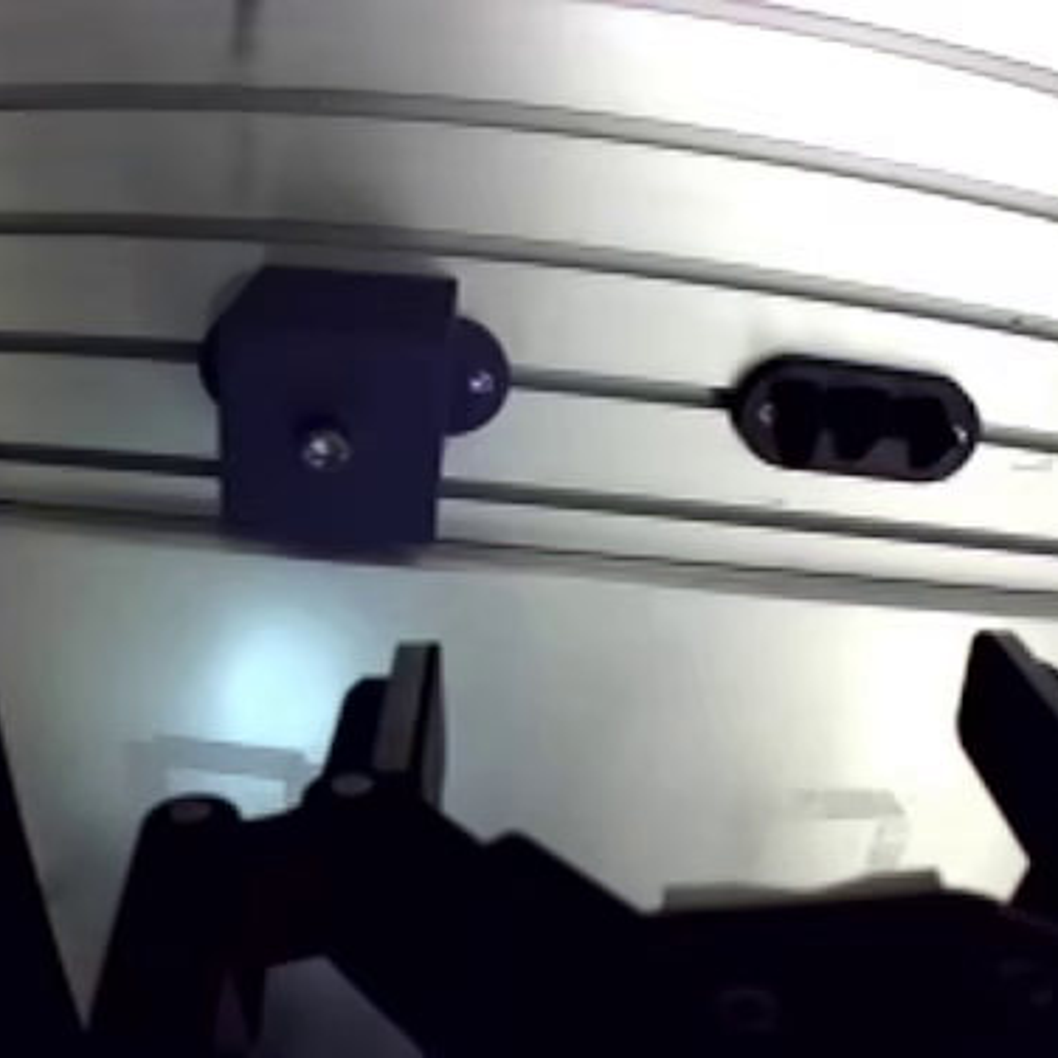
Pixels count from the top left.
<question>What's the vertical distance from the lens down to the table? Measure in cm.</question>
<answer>39.3</answer>
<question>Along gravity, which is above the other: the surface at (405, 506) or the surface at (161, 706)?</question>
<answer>surface at (405, 506)</answer>
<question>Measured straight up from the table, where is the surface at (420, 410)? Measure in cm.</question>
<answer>6.7</answer>
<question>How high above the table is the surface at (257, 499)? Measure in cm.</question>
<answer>6.6</answer>
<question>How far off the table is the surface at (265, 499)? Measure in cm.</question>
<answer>6.6</answer>
